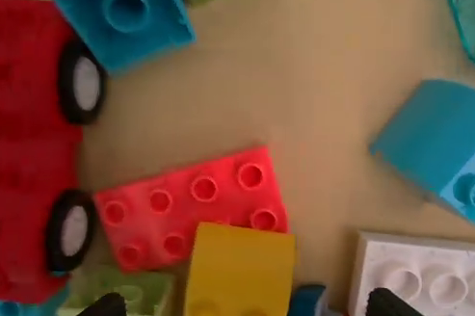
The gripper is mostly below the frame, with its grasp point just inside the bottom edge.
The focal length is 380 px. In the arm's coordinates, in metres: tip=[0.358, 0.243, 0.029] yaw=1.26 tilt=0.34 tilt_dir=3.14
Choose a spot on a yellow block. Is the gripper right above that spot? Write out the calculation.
Yellow block: pixel (239, 289)
Spot straight below the gripper: (253, 280)
Offset right in the image: about -0.004 m
Offset up in the image: about -0.003 m
Image right, in the arm's axes = (cos(yaw), sin(yaw)) = (cos(1.26), sin(1.26)) = (0.306, 0.952)
Image up, in the arm's axes = (-sin(yaw), cos(yaw)) = (-0.952, 0.306)
Move = offset right * image right + offset up * image up = -0.004 * (0.306, 0.952) + (-0.003) * (-0.952, 0.306) = (0.002, -0.005) m
New position = tip + move = (0.358, 0.243) + (0.002, -0.005) = (0.360, 0.238) m
Length of the move = sqrt(0.002^2 + (-0.005)^2) = 0.005 m
Lined up (within 0.02 m)? 0.005 < 0.02, so yes
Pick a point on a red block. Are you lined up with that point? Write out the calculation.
Red block: pixel (194, 202)
Spot straight below the gripper: (253, 280)
Offset right in the image: about -0.021 m
Offset up in the image: about 0.020 m
Image right, in the arm's axes = (cos(yaw), sin(yaw)) = (cos(1.26), sin(1.26)) = (0.306, 0.952)
Image up, in the arm's axes = (-sin(yaw), cos(yaw)) = (-0.952, 0.306)
Move = offset right * image right + offset up * image up = -0.021 * (0.306, 0.952) + 0.020 * (-0.952, 0.306) = (-0.025, -0.014) m
New position = tip + move = (0.358, 0.243) + (-0.025, -0.014) = (0.333, 0.229) m
Length of the move = sqrt((-0.025)^2 + (-0.014)^2) = 0.029 m
Lined up (within 0.02 m)? 0.029 >= 0.02, so no
